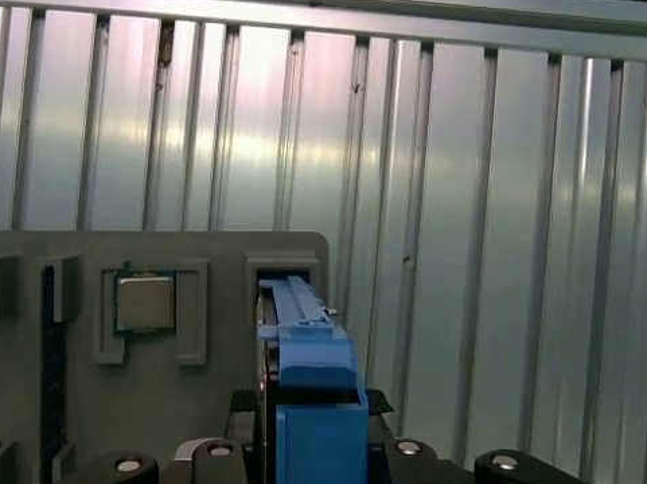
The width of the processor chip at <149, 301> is three centimetres.
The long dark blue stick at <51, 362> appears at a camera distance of thirty centimetres.
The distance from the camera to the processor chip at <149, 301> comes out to thirty-one centimetres.
